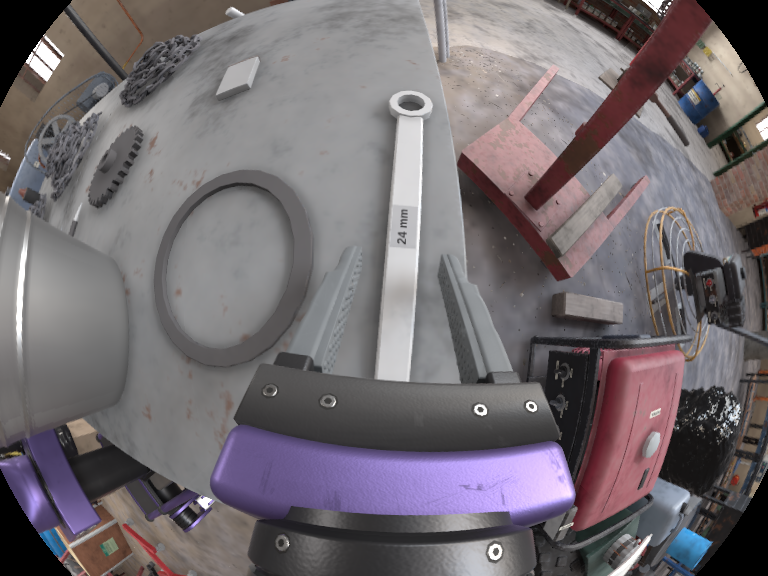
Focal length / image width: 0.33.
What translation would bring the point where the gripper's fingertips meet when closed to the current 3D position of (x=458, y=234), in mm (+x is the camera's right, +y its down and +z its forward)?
(47, -24, 24)

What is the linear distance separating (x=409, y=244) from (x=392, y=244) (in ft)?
0.040

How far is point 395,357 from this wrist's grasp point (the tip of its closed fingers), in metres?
0.065

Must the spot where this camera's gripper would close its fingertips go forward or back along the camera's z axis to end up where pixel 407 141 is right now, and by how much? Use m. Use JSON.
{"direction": "forward", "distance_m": 0.029}

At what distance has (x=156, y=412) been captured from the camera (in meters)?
0.169

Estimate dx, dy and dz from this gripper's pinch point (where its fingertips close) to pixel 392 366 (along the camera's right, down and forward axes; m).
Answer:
(-0.005, 0.071, 0.002)

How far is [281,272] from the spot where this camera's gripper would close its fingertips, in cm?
9.4

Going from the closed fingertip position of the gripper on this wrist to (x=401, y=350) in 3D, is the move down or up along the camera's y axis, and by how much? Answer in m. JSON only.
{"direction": "down", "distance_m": 0.060}

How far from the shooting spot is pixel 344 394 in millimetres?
58

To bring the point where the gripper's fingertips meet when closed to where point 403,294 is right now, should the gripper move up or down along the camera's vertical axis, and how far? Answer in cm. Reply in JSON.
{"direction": "down", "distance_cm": 2.2}

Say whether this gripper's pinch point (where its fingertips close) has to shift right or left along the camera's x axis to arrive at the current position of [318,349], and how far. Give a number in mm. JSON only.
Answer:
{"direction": "left", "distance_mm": 34}

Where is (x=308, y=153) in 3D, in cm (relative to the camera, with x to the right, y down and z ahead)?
(-6.9, -12.3, 20.5)

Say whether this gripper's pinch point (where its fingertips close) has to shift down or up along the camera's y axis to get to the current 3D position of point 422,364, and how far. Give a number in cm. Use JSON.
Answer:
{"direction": "down", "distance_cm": 7.2}

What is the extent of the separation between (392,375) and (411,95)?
257 mm

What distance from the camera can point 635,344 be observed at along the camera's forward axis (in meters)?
0.392

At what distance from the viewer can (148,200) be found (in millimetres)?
205

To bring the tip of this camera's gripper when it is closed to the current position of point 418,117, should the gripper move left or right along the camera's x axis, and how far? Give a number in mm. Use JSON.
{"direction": "right", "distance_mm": 21}

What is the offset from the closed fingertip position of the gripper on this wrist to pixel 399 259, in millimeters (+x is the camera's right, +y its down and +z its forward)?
(0, -3, 13)

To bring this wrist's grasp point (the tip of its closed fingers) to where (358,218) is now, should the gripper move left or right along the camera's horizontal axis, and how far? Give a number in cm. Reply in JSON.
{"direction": "left", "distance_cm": 3.1}
